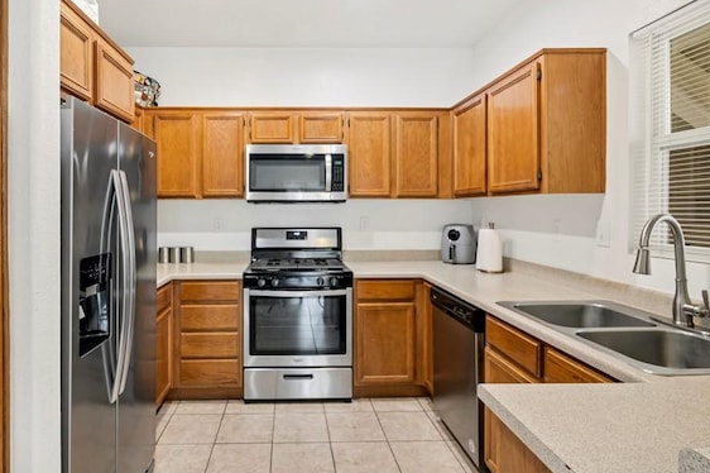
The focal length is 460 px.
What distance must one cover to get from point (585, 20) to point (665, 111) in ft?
2.31

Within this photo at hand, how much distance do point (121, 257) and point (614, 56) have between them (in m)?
2.39

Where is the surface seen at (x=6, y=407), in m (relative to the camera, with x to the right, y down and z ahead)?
(-0.92, 0.45, 1.22)

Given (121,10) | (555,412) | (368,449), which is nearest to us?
(555,412)

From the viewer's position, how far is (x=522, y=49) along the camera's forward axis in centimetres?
306

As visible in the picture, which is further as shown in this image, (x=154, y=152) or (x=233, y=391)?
(x=233, y=391)

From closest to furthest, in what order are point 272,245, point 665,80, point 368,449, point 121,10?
point 665,80, point 368,449, point 121,10, point 272,245

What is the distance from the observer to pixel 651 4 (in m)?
2.00

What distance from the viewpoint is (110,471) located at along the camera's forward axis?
5.78ft

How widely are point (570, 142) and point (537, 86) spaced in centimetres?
32

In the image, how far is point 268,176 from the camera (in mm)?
3495

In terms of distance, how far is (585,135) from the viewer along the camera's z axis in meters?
2.25

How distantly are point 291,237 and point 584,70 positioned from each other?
244cm

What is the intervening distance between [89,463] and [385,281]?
209cm

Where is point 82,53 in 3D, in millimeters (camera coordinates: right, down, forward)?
(-1069, -717, 1786)

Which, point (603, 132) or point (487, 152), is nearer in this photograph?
point (603, 132)

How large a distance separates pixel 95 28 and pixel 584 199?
97.2 inches

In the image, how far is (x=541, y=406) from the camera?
3.31ft

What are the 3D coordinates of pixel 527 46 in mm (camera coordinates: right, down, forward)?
(1120, -1236, 2988)

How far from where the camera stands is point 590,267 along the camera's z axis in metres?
2.43

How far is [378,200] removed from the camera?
397 cm

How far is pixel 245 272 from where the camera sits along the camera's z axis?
10.6 ft

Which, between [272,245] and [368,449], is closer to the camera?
[368,449]
